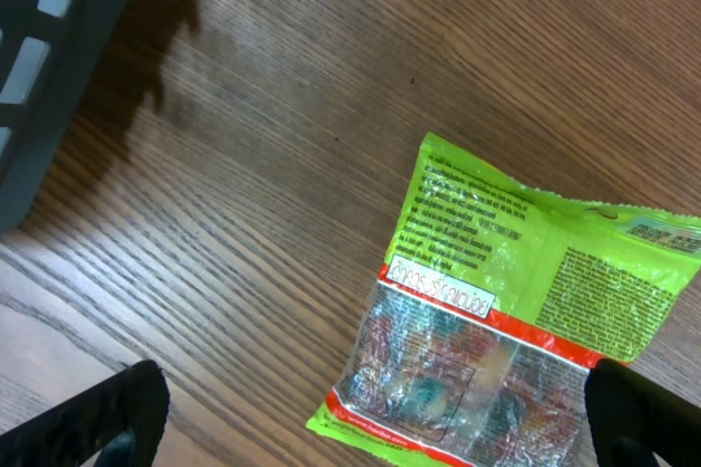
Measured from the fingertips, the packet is 115 mm away.
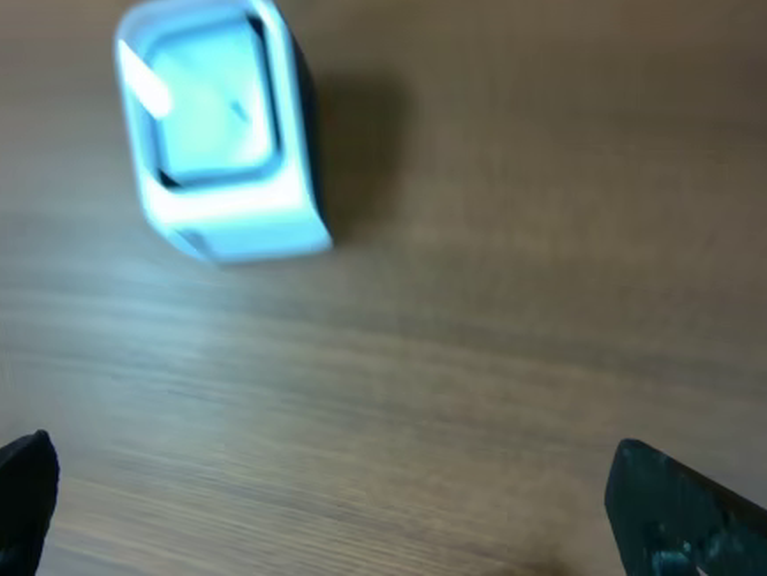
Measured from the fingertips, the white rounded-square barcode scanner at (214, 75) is 227 mm away.
